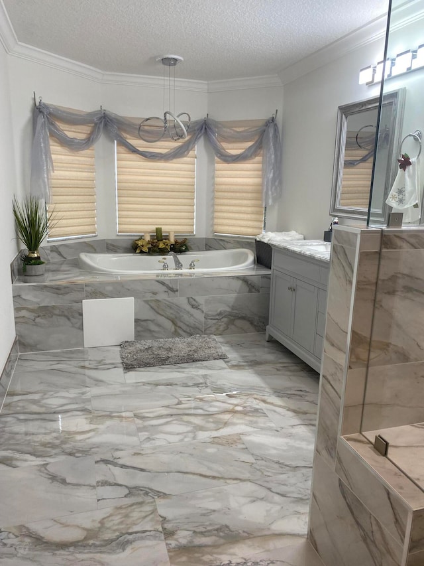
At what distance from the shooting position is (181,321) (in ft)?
12.2

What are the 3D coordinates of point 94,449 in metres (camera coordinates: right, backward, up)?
(-0.59, -2.20, -0.84)

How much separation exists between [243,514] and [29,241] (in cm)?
264

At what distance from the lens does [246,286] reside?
386 cm

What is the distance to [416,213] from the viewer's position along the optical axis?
1382mm

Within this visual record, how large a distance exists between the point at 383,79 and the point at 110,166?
3.62m

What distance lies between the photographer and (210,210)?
484 cm

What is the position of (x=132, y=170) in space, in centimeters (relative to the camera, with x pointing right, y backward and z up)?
(-83, -457, 118)

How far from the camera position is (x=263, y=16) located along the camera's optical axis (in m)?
2.87

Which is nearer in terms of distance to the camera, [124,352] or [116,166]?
[124,352]

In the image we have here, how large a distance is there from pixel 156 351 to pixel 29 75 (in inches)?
100

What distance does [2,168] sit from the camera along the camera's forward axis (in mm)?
2969

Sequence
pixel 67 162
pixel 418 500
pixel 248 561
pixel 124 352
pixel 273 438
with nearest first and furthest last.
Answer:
pixel 418 500 → pixel 248 561 → pixel 273 438 → pixel 124 352 → pixel 67 162

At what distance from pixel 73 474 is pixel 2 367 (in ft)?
3.48

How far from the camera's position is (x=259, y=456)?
217cm

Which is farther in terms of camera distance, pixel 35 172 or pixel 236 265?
pixel 236 265

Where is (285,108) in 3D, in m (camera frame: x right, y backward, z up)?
(0.72, -4.30, 1.72)

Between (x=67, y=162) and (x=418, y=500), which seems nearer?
(x=418, y=500)

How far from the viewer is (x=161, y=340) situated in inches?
144

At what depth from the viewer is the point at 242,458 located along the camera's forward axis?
84.7 inches

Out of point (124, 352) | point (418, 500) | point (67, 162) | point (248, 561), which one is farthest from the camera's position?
point (67, 162)

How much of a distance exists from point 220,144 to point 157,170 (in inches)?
28.3

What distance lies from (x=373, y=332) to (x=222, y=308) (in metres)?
2.45
